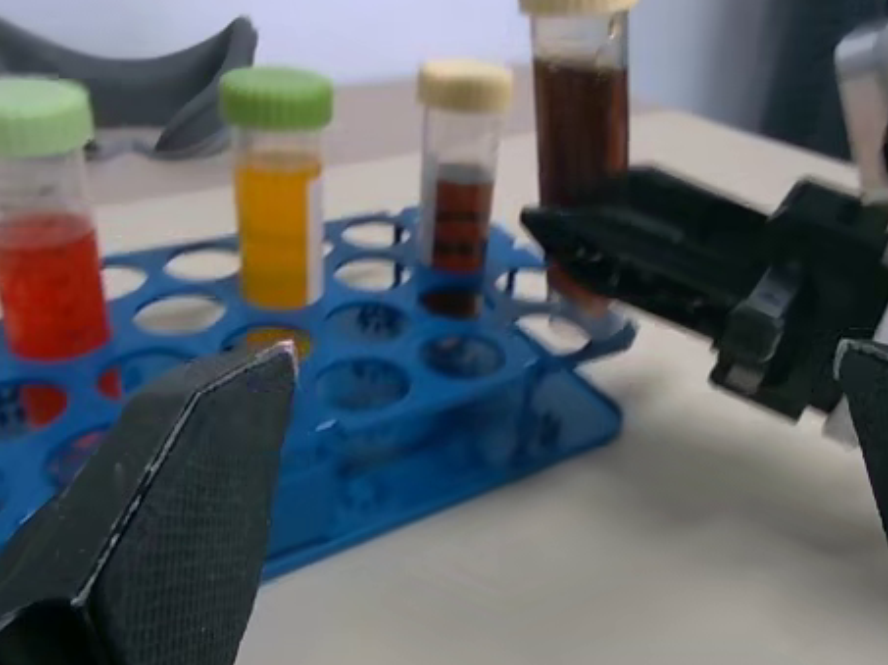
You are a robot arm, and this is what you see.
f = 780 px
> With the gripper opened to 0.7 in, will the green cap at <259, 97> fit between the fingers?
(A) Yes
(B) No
(B)
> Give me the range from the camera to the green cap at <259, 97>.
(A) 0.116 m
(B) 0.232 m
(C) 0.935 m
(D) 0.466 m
(B)
